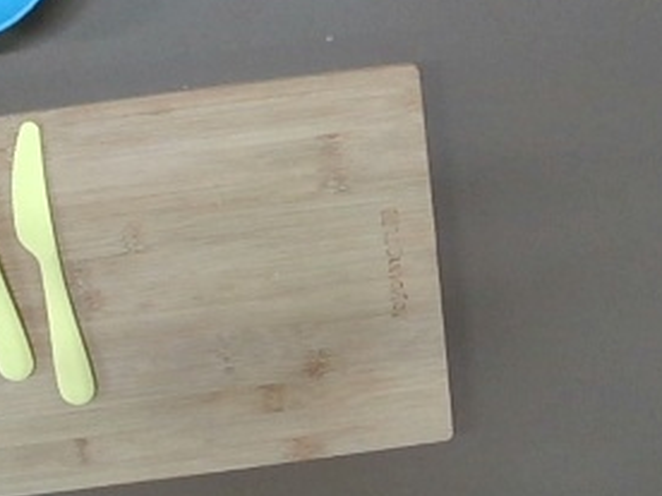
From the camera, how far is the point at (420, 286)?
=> 57.0 cm, roughly.
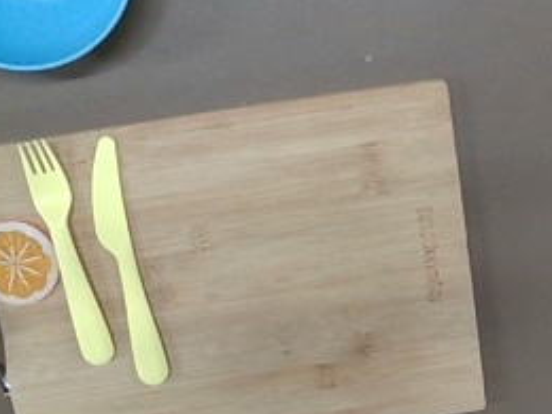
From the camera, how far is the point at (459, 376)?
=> 57.5 cm, roughly.
